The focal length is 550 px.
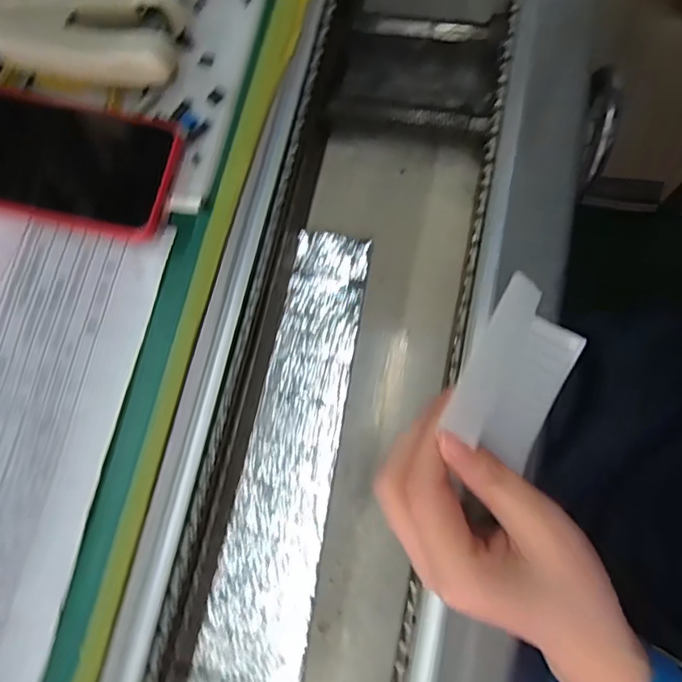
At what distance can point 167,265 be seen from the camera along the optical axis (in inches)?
13.20

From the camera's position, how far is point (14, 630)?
278 mm

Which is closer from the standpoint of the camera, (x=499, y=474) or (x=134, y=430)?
(x=499, y=474)

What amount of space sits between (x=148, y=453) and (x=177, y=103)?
0.729 feet

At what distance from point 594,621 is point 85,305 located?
30.1 cm

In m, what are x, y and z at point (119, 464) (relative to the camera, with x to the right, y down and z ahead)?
(-0.132, 0.073, 0.319)

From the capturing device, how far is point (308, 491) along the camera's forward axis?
39.2 cm

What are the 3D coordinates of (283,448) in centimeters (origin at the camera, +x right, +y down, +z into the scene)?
(-4.2, 7.9, 40.1)

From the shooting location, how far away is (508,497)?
220mm

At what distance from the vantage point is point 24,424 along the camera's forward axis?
0.30 meters

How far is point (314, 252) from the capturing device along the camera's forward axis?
43.9 cm

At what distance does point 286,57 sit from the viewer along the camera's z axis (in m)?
0.36

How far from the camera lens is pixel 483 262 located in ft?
1.06

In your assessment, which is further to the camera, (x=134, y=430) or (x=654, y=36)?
(x=654, y=36)

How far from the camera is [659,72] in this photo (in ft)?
2.10

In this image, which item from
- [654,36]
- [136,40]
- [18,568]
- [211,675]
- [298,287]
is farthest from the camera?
[654,36]

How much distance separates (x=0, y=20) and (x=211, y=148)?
14.6 cm

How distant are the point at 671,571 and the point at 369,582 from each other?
22.8 cm

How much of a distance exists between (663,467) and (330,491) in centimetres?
26.4

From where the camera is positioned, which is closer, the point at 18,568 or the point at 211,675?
the point at 18,568

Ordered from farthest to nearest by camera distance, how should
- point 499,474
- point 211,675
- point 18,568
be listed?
point 211,675 > point 18,568 > point 499,474

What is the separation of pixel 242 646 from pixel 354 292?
0.861 feet

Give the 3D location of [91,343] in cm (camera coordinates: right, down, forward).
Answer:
(-14.8, 0.1, 31.8)
